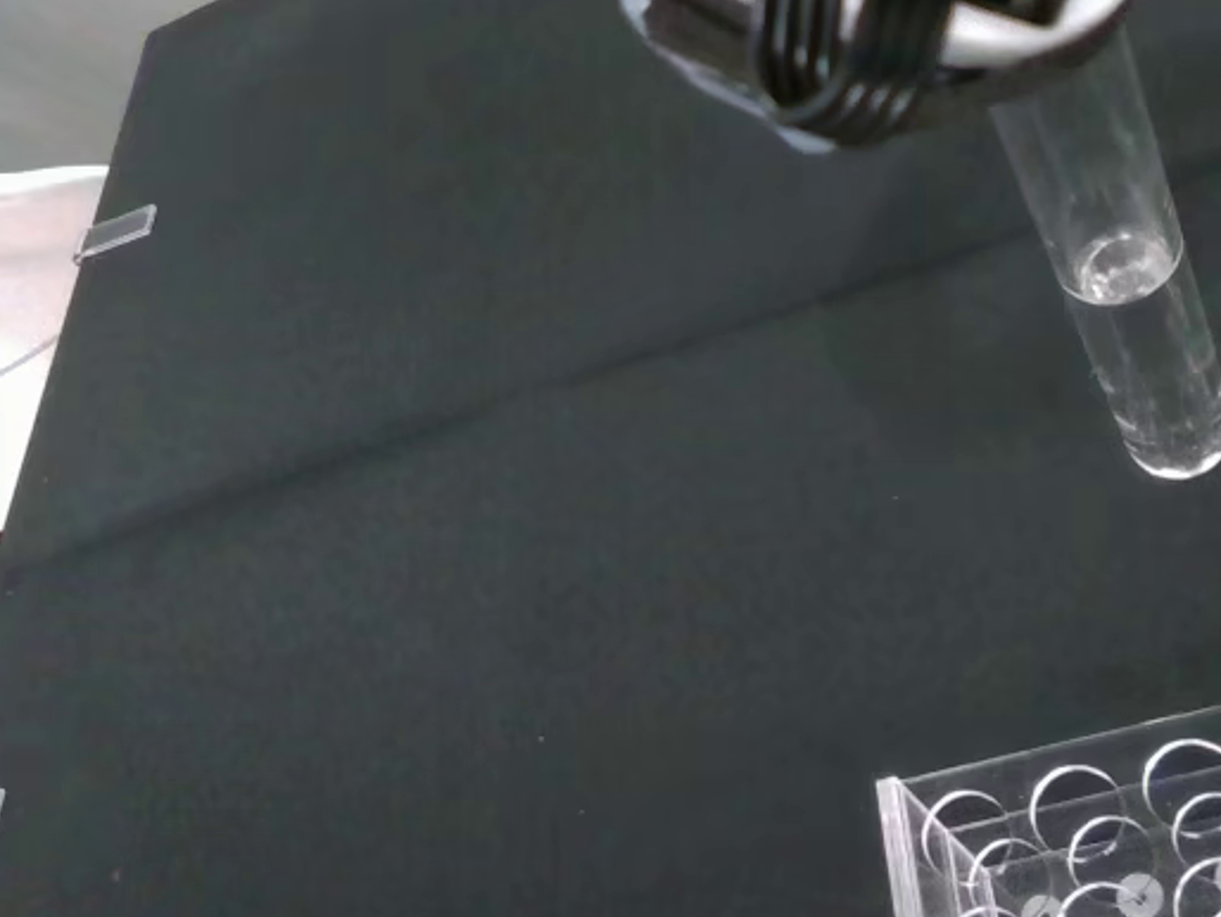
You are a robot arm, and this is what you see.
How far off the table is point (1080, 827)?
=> 33 millimetres.
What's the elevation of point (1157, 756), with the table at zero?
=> 58 millimetres.
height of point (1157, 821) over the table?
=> 26 millimetres.
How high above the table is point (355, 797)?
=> 0 millimetres.
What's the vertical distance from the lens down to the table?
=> 375 millimetres.
